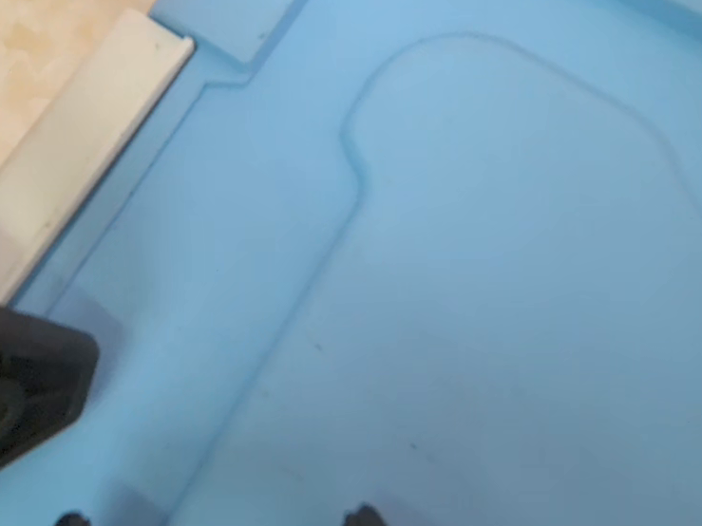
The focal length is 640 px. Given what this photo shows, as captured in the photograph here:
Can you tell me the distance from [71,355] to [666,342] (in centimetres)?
9.4

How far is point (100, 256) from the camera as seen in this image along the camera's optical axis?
0.108 meters

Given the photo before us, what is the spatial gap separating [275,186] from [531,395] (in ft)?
0.170

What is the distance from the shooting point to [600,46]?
12.6 centimetres

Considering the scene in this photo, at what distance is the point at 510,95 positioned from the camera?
12.3 cm

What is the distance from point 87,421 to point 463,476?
0.060 metres

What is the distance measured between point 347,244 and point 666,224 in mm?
53

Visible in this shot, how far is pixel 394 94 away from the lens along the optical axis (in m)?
0.120

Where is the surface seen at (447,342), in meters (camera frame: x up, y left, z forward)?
(-0.012, -0.014, 0.112)

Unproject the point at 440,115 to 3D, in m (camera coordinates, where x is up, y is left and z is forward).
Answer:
(0.025, -0.015, 0.120)

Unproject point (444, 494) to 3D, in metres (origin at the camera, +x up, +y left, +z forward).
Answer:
(-0.033, -0.013, 0.108)

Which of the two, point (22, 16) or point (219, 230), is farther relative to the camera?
point (22, 16)

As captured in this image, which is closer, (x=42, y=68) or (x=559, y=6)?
(x=559, y=6)

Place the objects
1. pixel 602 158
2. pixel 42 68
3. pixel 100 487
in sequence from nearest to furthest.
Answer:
1. pixel 100 487
2. pixel 602 158
3. pixel 42 68

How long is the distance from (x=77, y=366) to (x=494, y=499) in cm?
6.7

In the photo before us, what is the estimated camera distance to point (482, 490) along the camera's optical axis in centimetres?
10.9

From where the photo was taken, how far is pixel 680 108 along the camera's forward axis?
0.413ft

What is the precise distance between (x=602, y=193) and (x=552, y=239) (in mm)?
12

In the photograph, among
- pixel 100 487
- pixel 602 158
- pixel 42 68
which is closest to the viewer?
pixel 100 487

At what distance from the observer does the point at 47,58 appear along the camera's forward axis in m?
0.297

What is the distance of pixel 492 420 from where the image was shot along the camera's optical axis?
0.111m

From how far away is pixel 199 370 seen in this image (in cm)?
10.6
